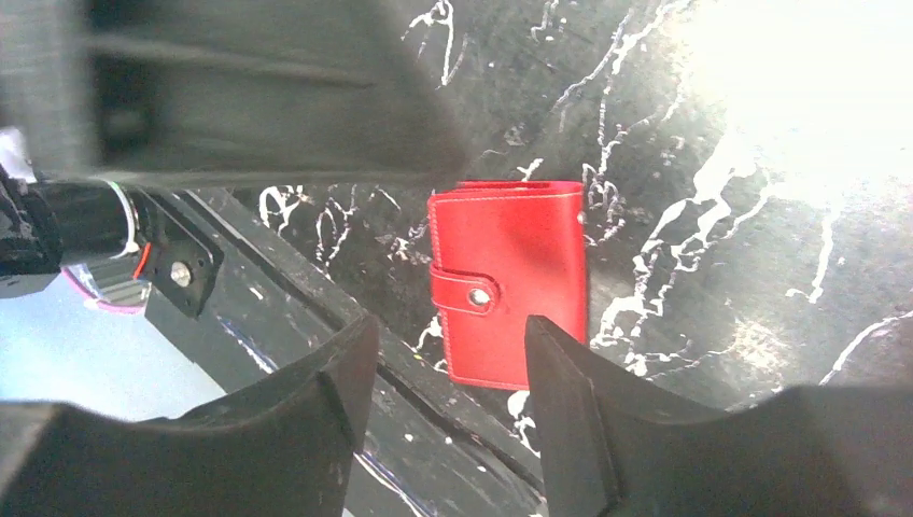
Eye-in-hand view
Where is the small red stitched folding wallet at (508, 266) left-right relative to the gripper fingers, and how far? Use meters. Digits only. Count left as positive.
-0.028
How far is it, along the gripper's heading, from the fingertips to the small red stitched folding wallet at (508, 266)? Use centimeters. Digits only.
6.5
